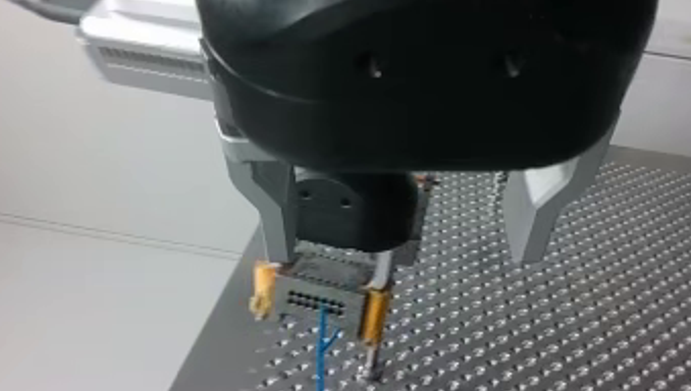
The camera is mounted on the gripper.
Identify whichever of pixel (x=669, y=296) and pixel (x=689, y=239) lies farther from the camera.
pixel (x=689, y=239)

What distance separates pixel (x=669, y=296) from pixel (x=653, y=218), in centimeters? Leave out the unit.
15.5

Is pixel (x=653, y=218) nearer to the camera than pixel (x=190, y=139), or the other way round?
pixel (x=653, y=218)

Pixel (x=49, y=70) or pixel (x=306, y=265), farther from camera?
pixel (x=49, y=70)

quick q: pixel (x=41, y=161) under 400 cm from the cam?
Yes.

